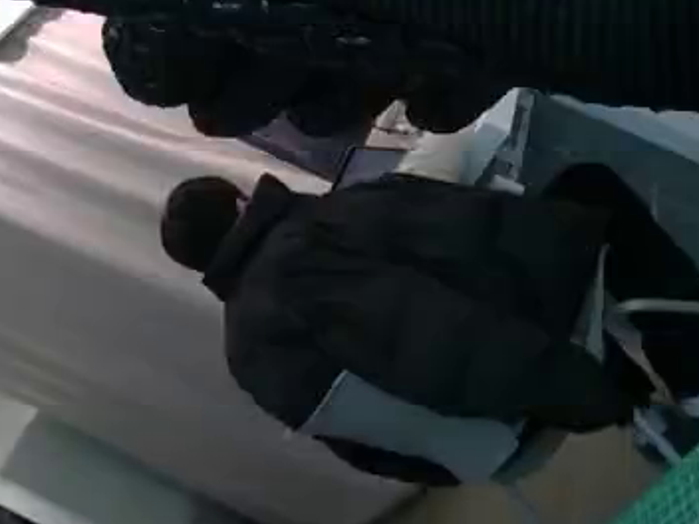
The depth of the surface at (259, 368) exceeds that of the surface at (696, 100) by 42.3 inches.
As far as I can tell, the surface at (209, 16) is 2.9 inches from the camera.
Between the surface at (467, 459) and the surface at (618, 4), the one lying at greater depth is the surface at (467, 459).
The surface at (447, 60) sits 2.9 inches from the camera.
